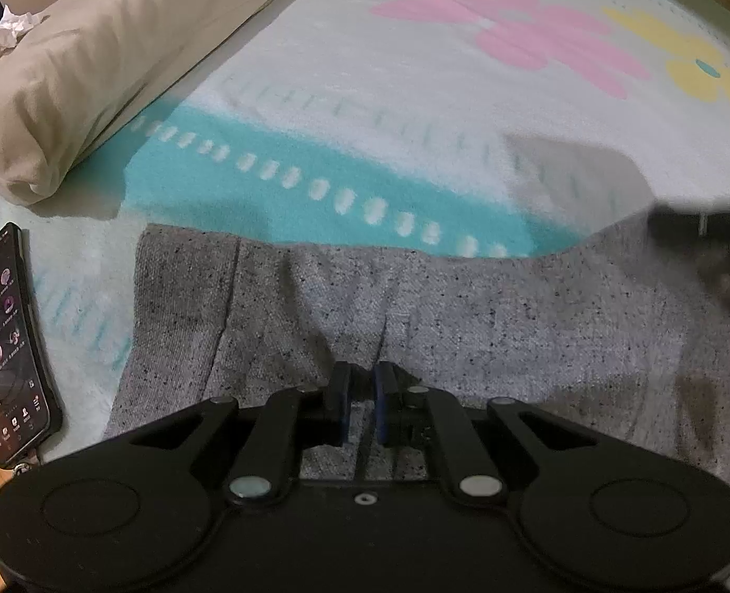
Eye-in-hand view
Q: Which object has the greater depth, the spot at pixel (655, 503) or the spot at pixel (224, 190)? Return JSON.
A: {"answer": "spot at pixel (224, 190)"}
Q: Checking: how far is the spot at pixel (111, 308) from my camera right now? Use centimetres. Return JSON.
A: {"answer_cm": 19.4}
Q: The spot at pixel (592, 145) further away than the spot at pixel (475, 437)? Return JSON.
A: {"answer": true}
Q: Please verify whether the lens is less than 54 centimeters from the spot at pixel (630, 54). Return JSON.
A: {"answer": true}
